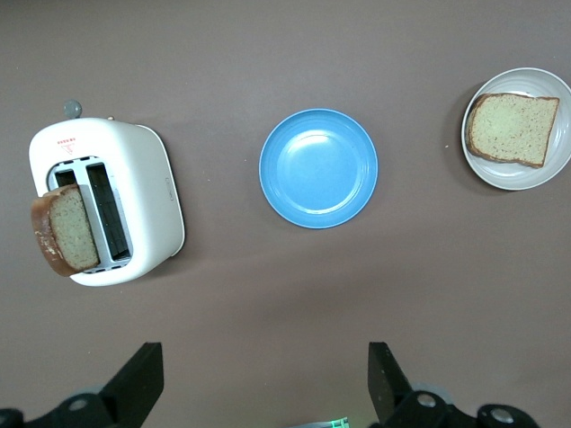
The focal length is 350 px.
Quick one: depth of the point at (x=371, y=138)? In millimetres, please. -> 600 millimetres.
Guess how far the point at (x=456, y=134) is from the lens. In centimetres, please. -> 59.7 centimetres.
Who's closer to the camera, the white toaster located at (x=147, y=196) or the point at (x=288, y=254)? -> The white toaster located at (x=147, y=196).
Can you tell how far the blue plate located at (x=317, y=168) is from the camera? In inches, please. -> 23.7 inches.
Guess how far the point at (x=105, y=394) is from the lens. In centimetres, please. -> 11.4 centimetres.
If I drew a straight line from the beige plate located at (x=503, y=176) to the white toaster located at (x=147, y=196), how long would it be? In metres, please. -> 0.579 metres.
